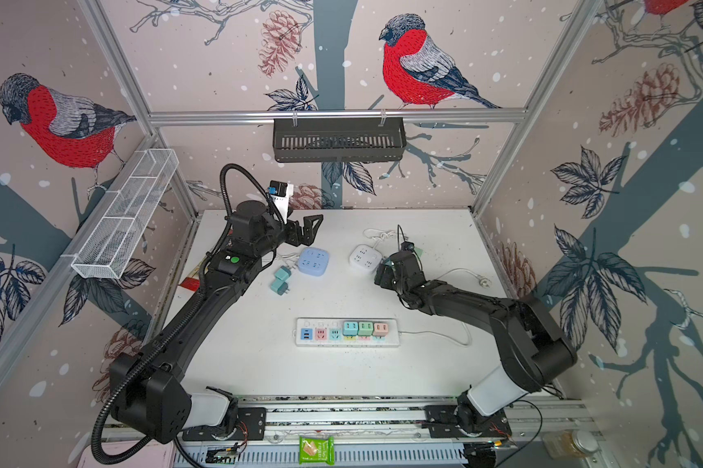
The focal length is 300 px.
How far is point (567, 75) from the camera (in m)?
0.82
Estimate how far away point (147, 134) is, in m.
0.96
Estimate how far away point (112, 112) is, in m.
0.82
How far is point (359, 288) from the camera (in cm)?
100.3
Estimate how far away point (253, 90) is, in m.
0.91
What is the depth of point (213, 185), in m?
1.18
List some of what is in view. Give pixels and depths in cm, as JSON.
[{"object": "pink USB charger plug", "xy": [380, 329], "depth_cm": 83.3}, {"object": "green charger plug", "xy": [365, 328], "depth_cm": 83.4}, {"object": "white multicolour power strip", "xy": [329, 332], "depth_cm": 87.5}, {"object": "white square power socket", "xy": [368, 258], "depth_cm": 104.4}, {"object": "blue square power socket", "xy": [314, 261], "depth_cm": 104.2}]
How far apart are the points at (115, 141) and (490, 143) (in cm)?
119.1
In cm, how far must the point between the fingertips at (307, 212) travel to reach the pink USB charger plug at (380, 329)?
38.9
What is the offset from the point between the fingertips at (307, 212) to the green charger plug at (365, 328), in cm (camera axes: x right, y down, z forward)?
16.0, 31.8, 8.0
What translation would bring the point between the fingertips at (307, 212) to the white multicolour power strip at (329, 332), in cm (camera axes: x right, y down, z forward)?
6.0, 34.3, 12.1
